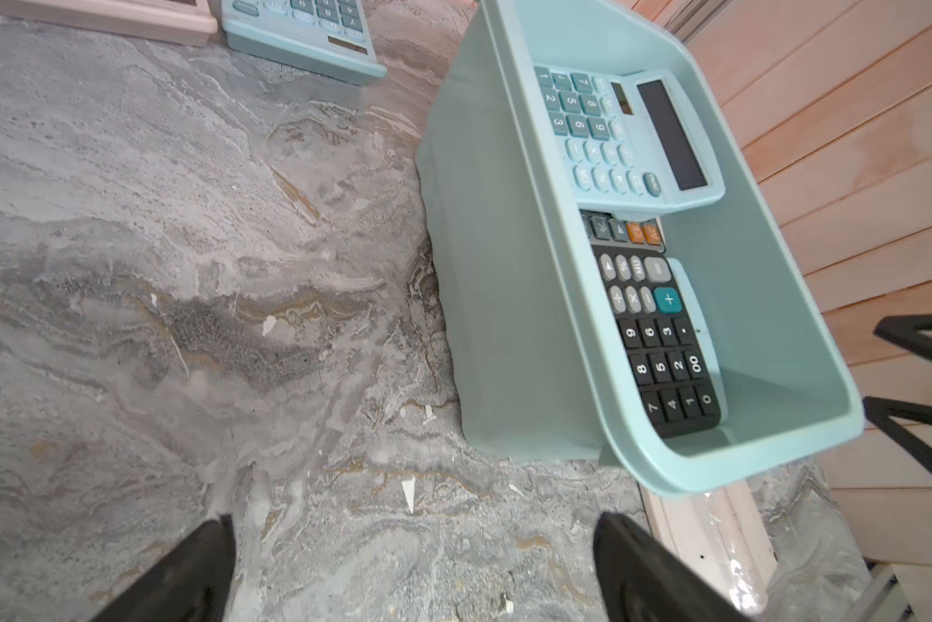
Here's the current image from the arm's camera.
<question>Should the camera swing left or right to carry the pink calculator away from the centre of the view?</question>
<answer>right</answer>
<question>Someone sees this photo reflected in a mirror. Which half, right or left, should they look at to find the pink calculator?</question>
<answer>right</answer>
